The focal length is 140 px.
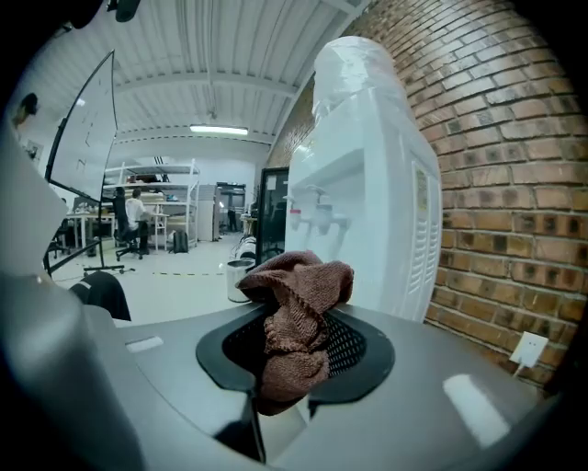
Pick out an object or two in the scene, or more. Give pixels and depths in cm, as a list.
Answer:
- cloth [299,316]: 7.9 cm

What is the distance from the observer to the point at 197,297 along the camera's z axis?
0.975 metres

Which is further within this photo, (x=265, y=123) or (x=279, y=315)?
(x=265, y=123)

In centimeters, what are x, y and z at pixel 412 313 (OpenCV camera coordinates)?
(21.7, 15.3, 19.2)

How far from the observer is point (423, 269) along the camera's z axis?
190mm

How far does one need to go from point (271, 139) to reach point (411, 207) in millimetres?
3874

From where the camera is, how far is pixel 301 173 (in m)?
0.303

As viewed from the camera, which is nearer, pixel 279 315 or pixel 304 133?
pixel 279 315

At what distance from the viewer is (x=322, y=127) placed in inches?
8.51

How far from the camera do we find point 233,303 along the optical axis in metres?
1.000

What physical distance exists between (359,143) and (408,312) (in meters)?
0.278

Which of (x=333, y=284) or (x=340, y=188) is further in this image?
(x=340, y=188)

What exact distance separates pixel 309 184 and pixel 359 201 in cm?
14.5

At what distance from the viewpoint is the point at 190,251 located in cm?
246.1

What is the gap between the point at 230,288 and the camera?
1.024 m

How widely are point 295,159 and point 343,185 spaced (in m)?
0.177

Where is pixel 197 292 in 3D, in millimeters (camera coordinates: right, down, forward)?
(-909, 564, 1048)

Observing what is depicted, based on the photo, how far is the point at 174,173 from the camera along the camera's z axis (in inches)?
103.37
